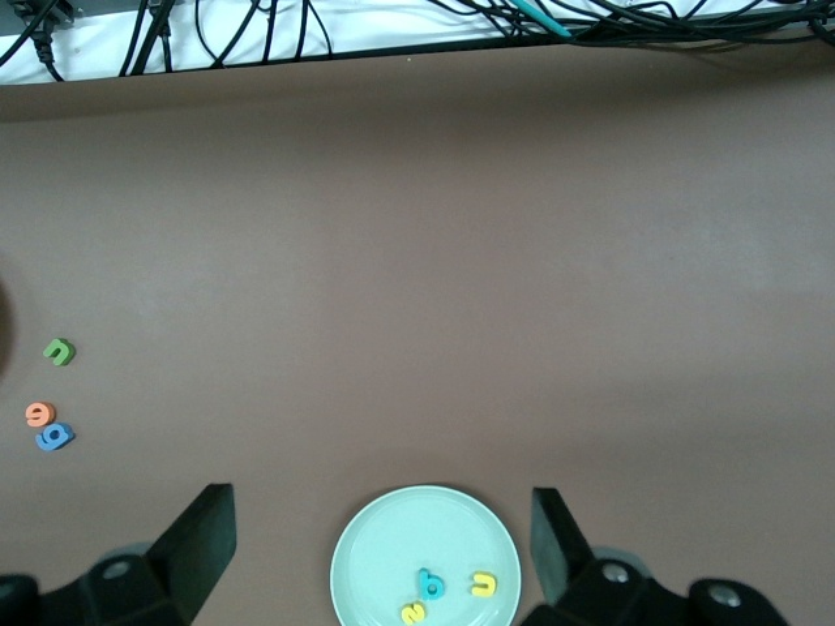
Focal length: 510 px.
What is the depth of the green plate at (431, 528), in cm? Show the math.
Actual size ≈ 19.5 cm
Edge pixels: (334, 555), (517, 555)
Apparent size = 517 − 334 = 183 px
Distance = focal length × actual size ÷ apparent size = 510 × 19.5 ÷ 183 = 54.3 cm
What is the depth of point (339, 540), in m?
0.532
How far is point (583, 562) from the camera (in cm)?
11.2
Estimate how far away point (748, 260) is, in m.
0.544
